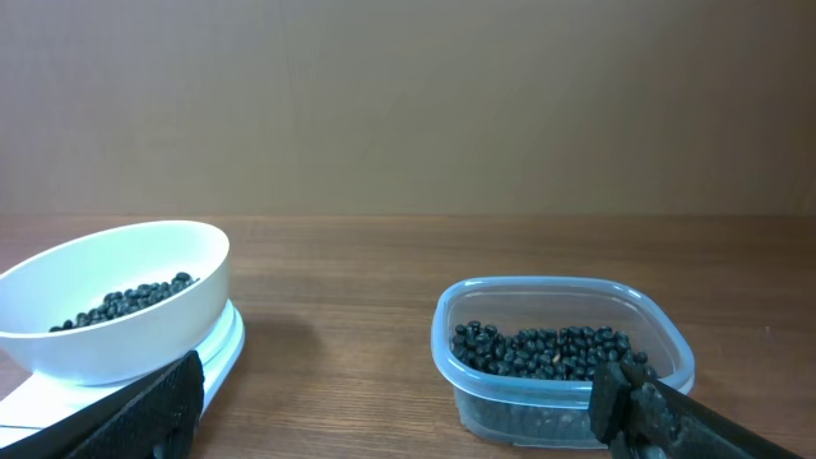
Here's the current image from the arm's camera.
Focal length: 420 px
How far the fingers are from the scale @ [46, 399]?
35 centimeters
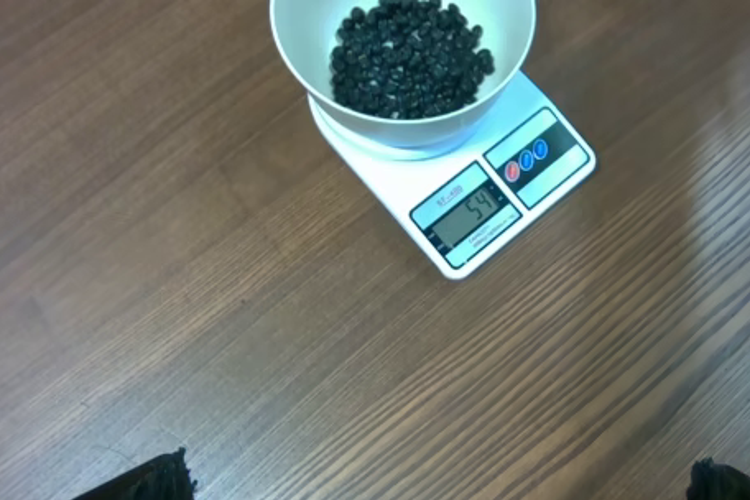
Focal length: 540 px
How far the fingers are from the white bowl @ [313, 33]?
37 centimeters
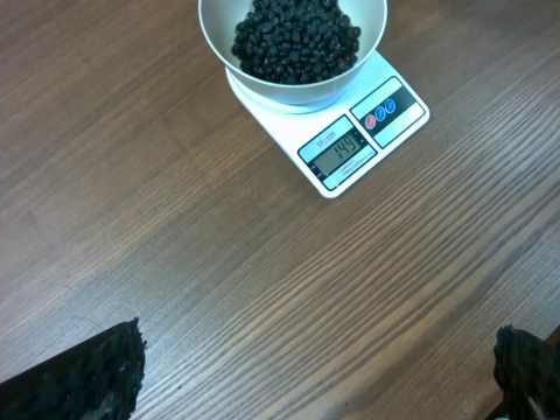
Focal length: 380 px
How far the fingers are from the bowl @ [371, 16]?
35 centimeters
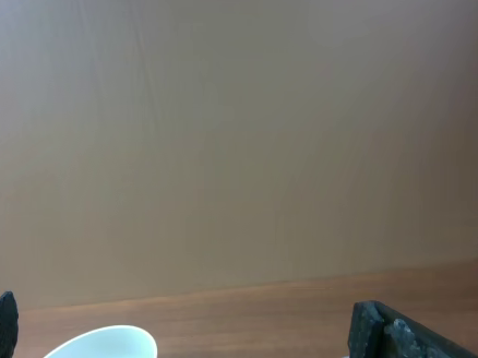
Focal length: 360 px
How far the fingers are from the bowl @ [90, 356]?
45 centimeters
